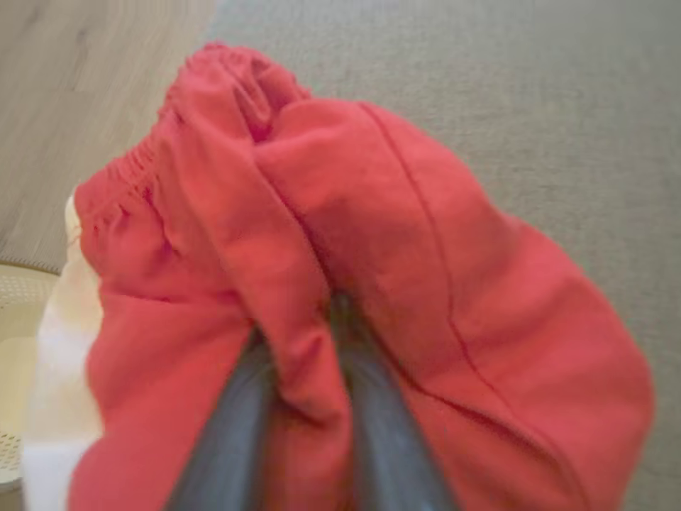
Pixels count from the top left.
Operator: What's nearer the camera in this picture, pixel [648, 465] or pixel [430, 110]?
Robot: Pixel [648, 465].
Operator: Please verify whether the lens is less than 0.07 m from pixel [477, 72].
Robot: Nope.
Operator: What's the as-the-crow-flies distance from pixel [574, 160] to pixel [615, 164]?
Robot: About 0.015 m.
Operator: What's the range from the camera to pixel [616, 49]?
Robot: About 0.164 m.
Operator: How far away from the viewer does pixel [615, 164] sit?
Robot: About 0.142 m.
